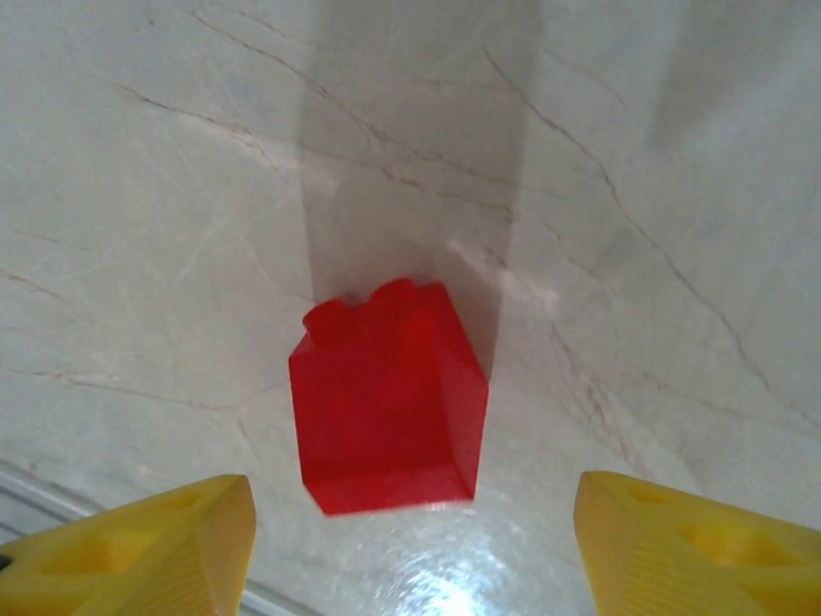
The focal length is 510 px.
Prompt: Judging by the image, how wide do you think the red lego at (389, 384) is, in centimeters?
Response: 4.1 cm

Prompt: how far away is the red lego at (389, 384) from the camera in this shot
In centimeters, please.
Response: 9.1 cm

